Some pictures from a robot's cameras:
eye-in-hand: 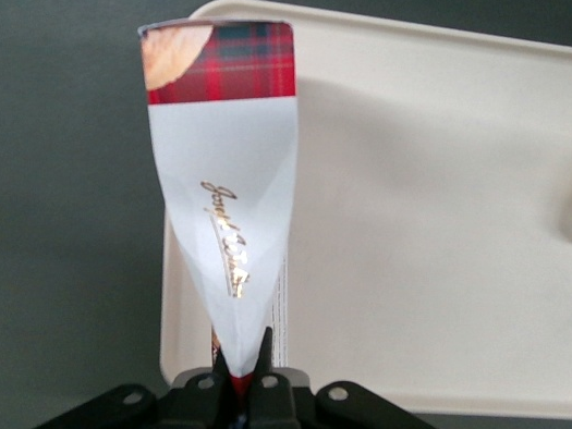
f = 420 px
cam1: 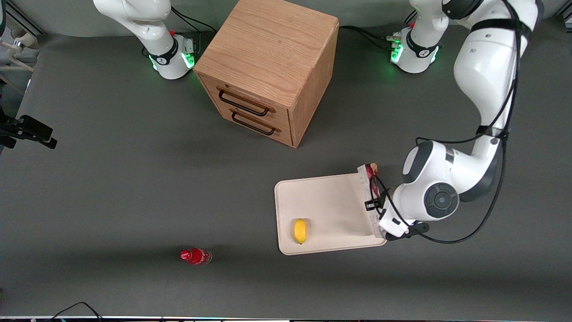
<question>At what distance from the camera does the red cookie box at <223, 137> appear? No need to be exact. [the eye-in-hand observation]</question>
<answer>Approx. 0.12 m.</answer>
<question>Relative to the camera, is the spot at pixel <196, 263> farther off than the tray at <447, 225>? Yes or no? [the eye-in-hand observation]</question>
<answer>No.</answer>
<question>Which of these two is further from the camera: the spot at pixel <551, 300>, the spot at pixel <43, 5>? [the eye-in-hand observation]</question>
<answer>The spot at pixel <551, 300>.</answer>
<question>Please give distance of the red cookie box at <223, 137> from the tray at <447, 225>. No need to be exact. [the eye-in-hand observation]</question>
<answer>Approx. 0.21 m.</answer>
